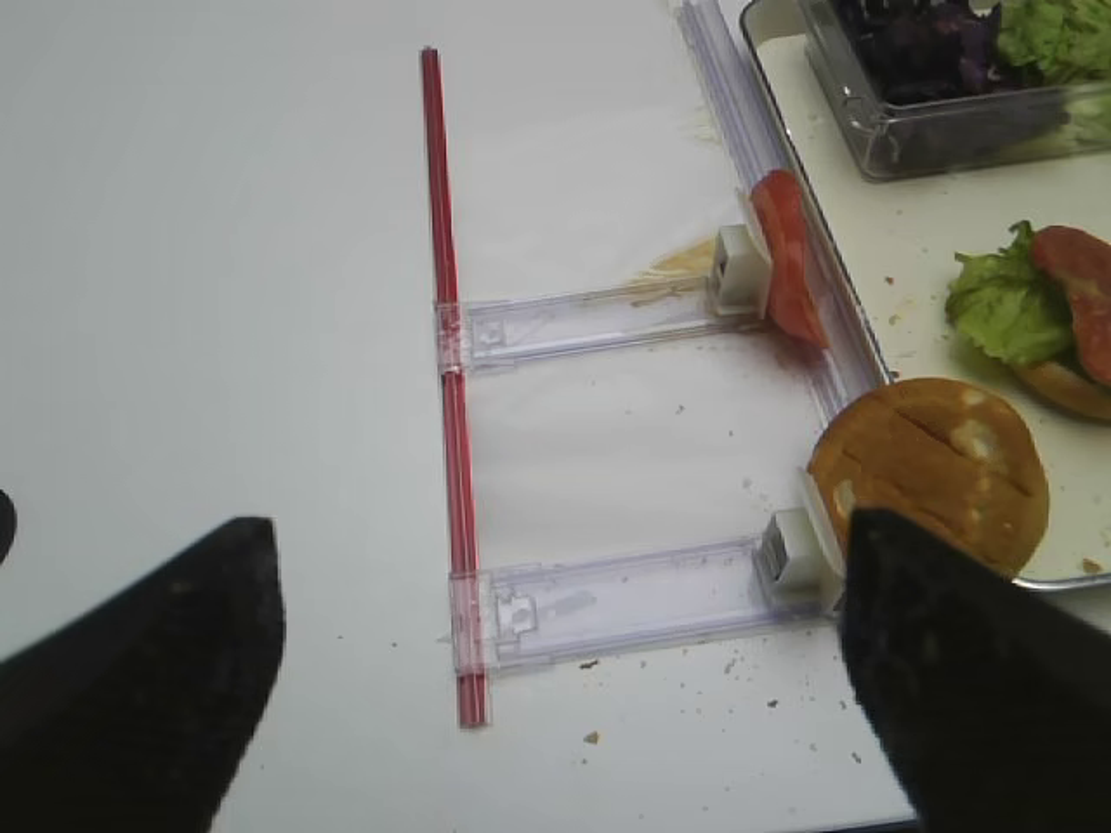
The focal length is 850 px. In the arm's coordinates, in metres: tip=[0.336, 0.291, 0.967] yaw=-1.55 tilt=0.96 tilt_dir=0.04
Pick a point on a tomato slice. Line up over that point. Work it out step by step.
Tomato slice: at (776, 195)
Going straight down, the gripper lands at: (575, 795)
Gap right in the picture ≈ 0.095 m
Gap up in the picture ≈ 0.231 m
Picture right, in the arm's axes = (cos(yaw), sin(yaw)) = (cos(-1.55), sin(-1.55)) = (0.021, -1.000)
Picture up, in the arm's axes = (-sin(yaw), cos(yaw)) = (1.000, 0.021)
Move = gap right × picture right + gap up × picture up = 0.095 × (0.021, -1.000) + 0.231 × (1.000, 0.021) = (0.233, -0.090) m
New position = tip + move = (0.336, 0.291) + (0.233, -0.090) = (0.569, 0.201) m
Distance to move = √(0.233² + (-0.090)²) = 0.250 m
Lined up already (within 0.02 m)? 0.250 ≥ 0.02, so no
